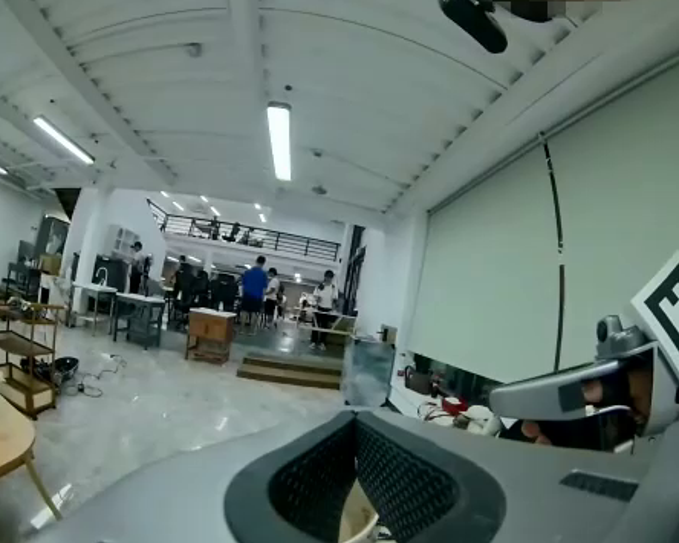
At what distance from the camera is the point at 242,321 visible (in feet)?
15.07

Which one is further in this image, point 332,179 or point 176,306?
point 176,306

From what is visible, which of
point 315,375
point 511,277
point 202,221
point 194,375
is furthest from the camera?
point 202,221

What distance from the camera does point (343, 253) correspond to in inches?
194.69

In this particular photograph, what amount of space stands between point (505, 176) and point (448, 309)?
1.31 metres

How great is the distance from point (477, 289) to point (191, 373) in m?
3.25

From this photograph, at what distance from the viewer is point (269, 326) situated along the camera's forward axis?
194.04 inches

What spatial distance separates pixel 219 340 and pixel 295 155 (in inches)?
103.56

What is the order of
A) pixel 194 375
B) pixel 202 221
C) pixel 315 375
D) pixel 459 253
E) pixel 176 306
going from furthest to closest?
pixel 202 221 > pixel 176 306 > pixel 315 375 > pixel 194 375 > pixel 459 253

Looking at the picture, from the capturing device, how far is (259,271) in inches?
173.19

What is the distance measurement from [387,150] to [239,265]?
3.95 m

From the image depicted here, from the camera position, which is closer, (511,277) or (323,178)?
(511,277)

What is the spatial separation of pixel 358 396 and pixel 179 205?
5.61 meters

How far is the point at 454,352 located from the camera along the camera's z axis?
1.86 m

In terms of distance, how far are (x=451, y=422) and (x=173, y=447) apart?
197.6 cm

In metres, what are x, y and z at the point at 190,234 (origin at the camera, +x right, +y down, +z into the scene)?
(-3.351, -0.889, 4.792)

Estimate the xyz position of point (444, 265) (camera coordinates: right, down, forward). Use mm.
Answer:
(1102, -80, 2323)

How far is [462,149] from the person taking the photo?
72.86 inches

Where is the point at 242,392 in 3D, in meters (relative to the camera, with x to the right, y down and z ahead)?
(-1.086, 1.305, 2.243)

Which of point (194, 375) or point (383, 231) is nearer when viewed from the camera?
point (194, 375)

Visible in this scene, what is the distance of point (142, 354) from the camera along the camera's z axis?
8.393ft

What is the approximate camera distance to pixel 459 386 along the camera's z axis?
169.6cm

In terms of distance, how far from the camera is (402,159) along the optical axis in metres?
2.47
